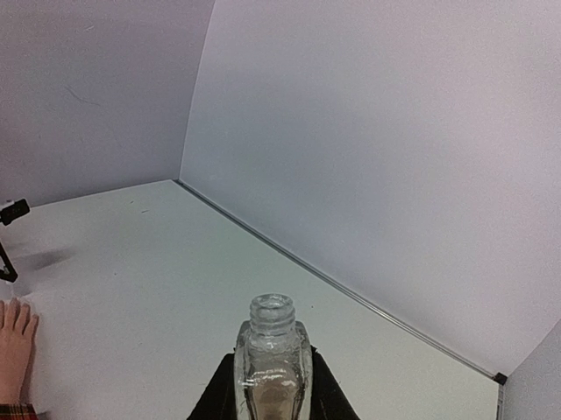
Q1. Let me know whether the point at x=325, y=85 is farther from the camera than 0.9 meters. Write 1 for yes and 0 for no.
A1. 0

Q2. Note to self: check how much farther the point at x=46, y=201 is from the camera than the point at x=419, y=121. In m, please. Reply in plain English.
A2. With the point at x=419, y=121 set to zero depth, the point at x=46, y=201 sits at 0.126 meters.

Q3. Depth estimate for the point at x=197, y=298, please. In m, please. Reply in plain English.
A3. In camera coordinates, the point at x=197, y=298 has a depth of 0.534 meters.

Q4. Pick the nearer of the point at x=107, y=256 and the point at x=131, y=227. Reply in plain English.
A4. Of the point at x=107, y=256 and the point at x=131, y=227, the one in front from the camera's view is the point at x=107, y=256.

